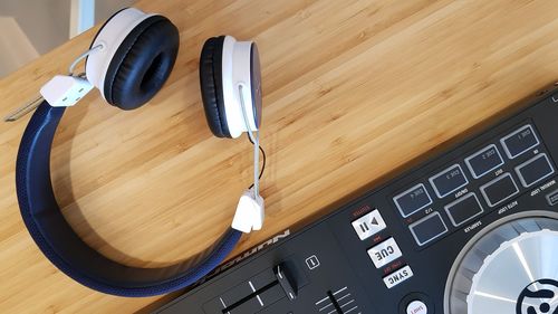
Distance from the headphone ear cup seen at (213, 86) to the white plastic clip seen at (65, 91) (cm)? It comes to 9cm.
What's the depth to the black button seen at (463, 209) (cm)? Roughly 65cm.
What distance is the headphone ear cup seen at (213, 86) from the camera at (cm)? The depth is 61cm.
